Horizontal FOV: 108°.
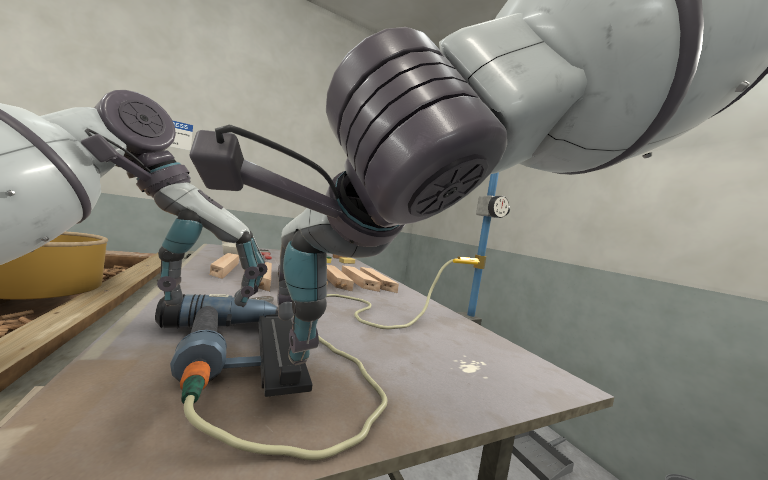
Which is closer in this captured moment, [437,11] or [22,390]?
[22,390]

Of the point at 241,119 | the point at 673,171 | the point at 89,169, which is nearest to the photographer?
the point at 89,169

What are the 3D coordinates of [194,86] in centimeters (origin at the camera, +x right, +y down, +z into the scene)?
(-155.6, -126.0, 230.0)

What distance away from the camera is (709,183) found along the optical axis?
121.1 centimetres

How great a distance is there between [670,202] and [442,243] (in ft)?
5.52

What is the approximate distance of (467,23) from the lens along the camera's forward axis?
257.4 centimetres

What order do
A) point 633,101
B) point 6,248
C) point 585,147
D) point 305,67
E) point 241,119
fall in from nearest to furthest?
point 633,101
point 585,147
point 6,248
point 241,119
point 305,67

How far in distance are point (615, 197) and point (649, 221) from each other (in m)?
0.20

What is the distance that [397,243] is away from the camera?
3.29 metres

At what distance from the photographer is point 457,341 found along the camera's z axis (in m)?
0.65

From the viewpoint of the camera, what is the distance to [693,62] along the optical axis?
135 millimetres

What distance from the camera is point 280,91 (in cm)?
257.5

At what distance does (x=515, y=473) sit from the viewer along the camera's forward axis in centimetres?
132.8

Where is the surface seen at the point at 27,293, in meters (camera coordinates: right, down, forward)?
(-0.725, 0.109, 0.569)

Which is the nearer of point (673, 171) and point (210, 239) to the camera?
point (673, 171)

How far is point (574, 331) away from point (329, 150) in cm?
250.0

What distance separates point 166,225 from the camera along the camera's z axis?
2.33 metres

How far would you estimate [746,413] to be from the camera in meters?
1.06

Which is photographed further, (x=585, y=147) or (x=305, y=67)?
(x=305, y=67)

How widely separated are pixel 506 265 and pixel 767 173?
1.25m

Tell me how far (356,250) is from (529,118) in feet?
0.48

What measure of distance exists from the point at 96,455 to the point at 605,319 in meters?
1.92

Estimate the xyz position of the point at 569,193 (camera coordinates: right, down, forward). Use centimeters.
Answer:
(115.2, -28.9, 173.9)
